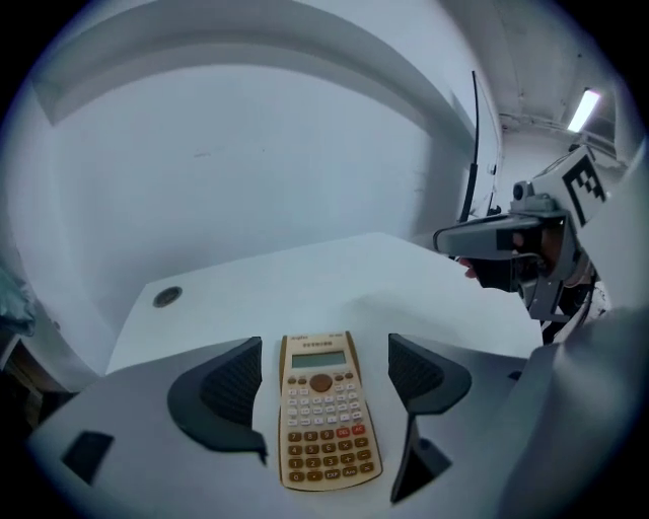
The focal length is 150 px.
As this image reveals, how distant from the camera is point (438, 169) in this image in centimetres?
86.3

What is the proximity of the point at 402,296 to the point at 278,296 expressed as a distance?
0.799 ft

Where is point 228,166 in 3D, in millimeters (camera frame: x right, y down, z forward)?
(-272, -262, 352)

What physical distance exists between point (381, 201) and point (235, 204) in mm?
631

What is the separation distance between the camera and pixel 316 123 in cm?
41.2

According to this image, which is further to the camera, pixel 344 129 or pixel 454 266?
pixel 344 129

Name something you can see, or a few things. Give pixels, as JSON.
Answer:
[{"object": "tan calculator", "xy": [326, 425]}]

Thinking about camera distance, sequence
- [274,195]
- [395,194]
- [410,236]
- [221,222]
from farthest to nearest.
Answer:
[410,236] > [395,194] > [274,195] > [221,222]

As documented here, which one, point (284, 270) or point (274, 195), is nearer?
point (284, 270)

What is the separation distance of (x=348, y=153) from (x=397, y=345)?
633 mm

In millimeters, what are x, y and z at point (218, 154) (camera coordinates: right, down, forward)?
(-294, -290, 323)

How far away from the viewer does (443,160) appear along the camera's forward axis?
33.89 inches

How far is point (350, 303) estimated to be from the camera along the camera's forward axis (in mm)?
269

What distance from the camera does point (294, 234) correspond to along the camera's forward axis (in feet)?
1.778

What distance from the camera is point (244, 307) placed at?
0.245 meters

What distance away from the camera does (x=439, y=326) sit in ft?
0.697

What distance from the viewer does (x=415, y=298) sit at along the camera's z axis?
0.911ft

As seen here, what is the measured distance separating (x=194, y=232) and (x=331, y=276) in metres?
0.419
